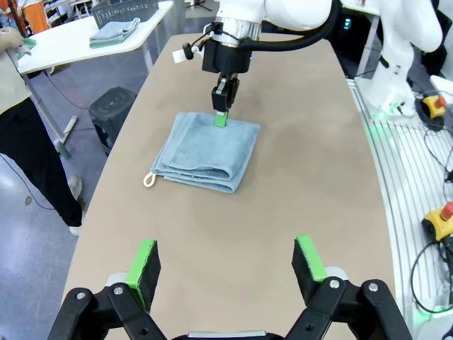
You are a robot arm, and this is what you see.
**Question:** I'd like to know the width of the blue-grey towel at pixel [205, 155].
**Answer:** about 0.182 metres

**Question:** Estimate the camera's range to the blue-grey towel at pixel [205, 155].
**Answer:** about 0.522 metres

